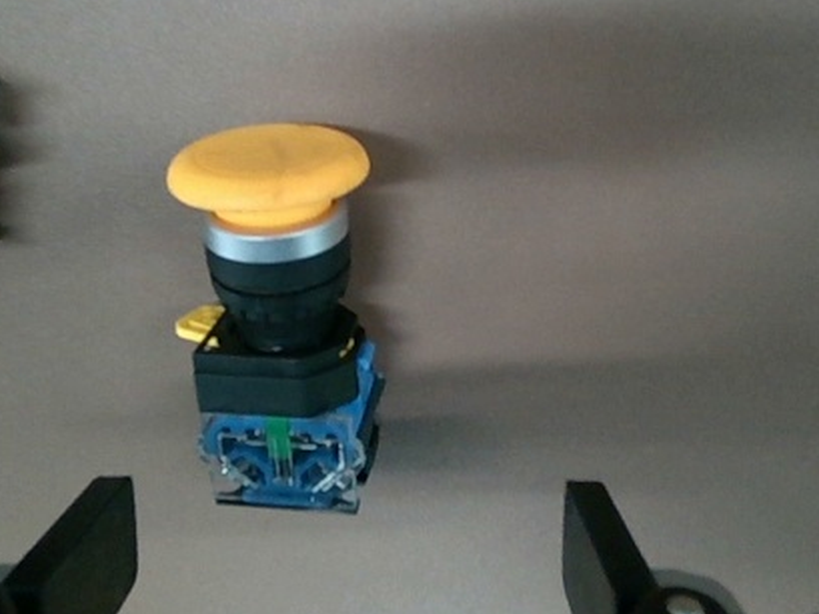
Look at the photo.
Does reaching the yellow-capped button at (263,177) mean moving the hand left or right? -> left
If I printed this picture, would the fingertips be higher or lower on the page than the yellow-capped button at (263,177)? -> lower
